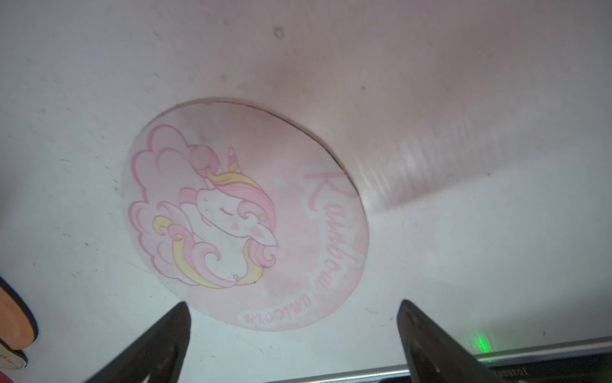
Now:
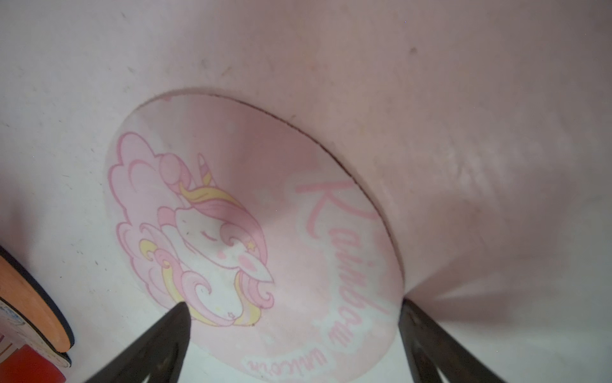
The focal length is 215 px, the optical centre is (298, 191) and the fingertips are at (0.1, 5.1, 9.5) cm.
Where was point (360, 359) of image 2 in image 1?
[336, 297]
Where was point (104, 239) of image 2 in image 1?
[102, 220]
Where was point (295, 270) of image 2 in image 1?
[294, 236]
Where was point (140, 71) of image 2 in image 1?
[167, 78]
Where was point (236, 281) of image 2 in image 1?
[245, 247]
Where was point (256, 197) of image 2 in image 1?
[273, 181]
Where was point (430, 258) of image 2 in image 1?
[385, 221]
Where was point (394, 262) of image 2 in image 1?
[364, 225]
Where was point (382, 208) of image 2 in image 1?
[360, 190]
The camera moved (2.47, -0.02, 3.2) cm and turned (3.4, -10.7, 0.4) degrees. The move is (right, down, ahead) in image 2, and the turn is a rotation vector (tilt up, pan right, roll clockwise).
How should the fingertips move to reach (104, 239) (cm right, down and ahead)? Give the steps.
In image 1: (102, 220)
Lens distortion: small
Corrected for the turn = (102, 220) rotated by (-3.4, 10.7, -0.4) degrees = (164, 229)
Parallax in x = 164 − 104 = 60 px
Pixels from centre = 164 − 298 = -134 px
Depth = (focal length × move right − pixels from centre × move ahead) ÷ parallax = (215 × 2.47 − (-134) × 3.2) ÷ 60 = (531.05 − (-428.8)) ÷ 60 = 959.85 ÷ 60 = 16.0 cm
Right of the camera ≈ -14.5 cm
Down from the camera ≈ 3.4 cm
From the fingertips = (right, down, depth) − fingertips = (-14.5, 3.4, 16.0) − (0.1, 5.1, 9.5) = (-14.6, -1.7, 6.5) cm
Between the fingers? no
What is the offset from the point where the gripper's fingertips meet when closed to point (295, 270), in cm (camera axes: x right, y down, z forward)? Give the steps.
In image 1: (294, 236)
Lens distortion: small
Corrected for the turn = (294, 236) rotated by (-3.4, 10.7, -0.4) degrees = (335, 250)
Parallax in x = 335 − 295 = 40 px
Pixels from centre = 335 − 298 = 37 px
Depth = (focal length × move right − pixels from centre × move ahead) ÷ parallax = (215 × 2.47 − 37 × 3.2) ÷ 40 = (531.05 − 118.4) ÷ 40 = 412.65 ÷ 40 = 10.3 cm
Right of the camera ≈ -0.1 cm
Down from the camera ≈ 3.6 cm
From the fingertips = (right, down, depth) − fingertips = (-0.1, 3.6, 10.3) − (0.1, 5.1, 9.5) = (-0.2, -1.5, 0.8) cm
Between the fingers? maybe
